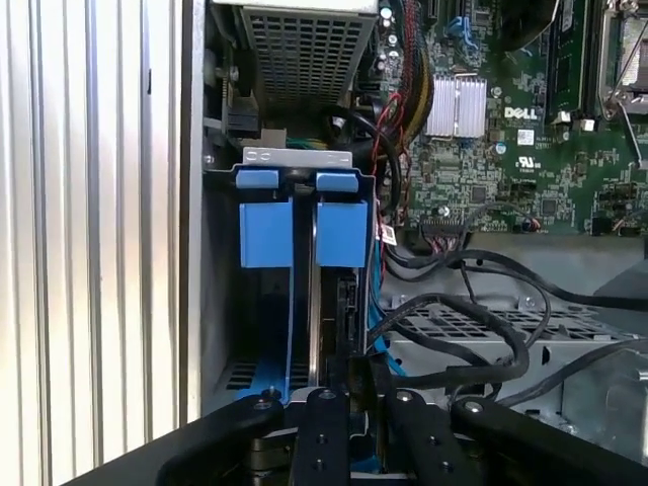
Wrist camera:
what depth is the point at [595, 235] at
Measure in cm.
about 31.6 centimetres
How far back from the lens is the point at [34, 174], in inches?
about 11.6 inches
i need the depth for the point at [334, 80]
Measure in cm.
about 22.1 centimetres
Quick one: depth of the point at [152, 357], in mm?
about 310 millimetres
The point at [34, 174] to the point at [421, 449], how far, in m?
about 0.332 metres
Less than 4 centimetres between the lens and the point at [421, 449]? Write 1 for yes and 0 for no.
0
